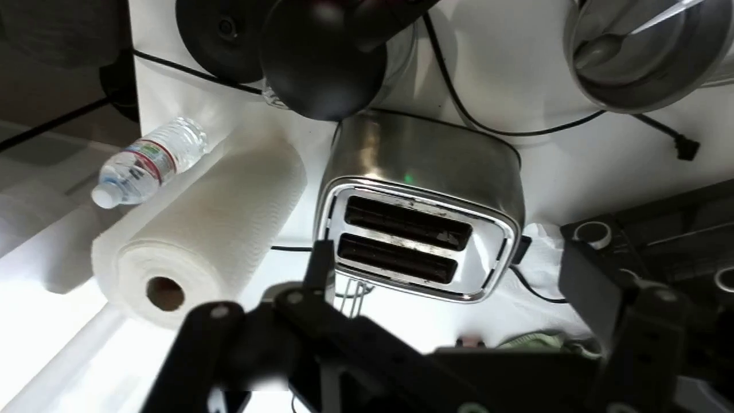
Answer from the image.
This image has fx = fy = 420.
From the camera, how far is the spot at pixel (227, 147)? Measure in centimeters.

Around 59.8 centimeters.

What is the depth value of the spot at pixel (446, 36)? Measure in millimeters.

Around 527 millimeters.

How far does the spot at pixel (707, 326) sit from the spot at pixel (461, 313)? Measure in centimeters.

Around 66.6 centimeters.

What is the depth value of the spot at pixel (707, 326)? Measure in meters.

Around 0.112 meters.

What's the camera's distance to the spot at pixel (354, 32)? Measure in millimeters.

Around 354 millimeters.

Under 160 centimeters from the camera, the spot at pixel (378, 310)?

Yes.

